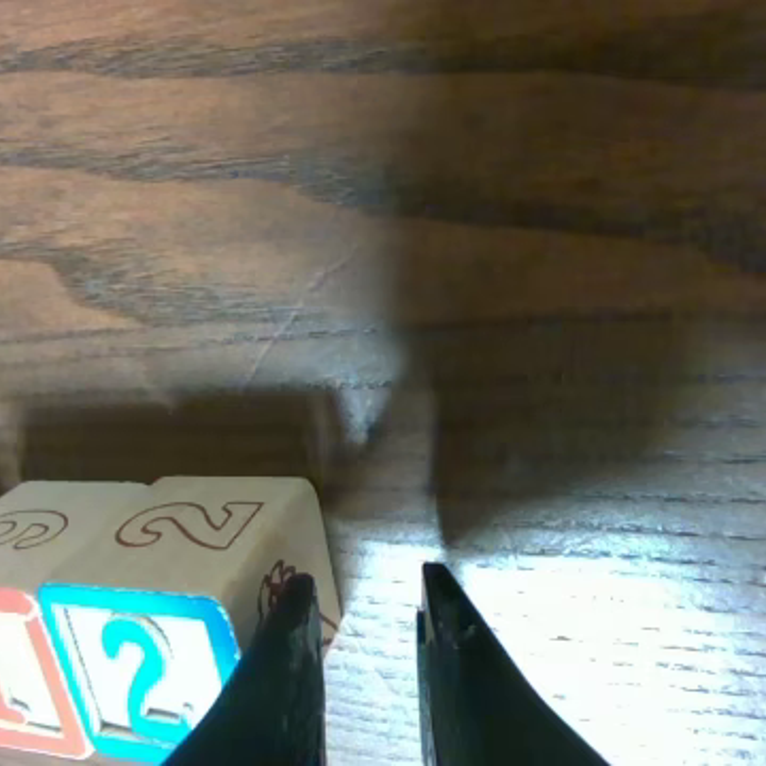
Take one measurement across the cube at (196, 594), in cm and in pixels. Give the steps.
Real size ≈ 4.2 cm
Endpoints: (70, 684), (318, 507)
Size in the image = sqrt((318 - 70)^2 + (684 - 507)^2) = 305 px
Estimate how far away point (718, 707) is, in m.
0.10
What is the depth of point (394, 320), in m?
0.09
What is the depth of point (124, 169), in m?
0.10
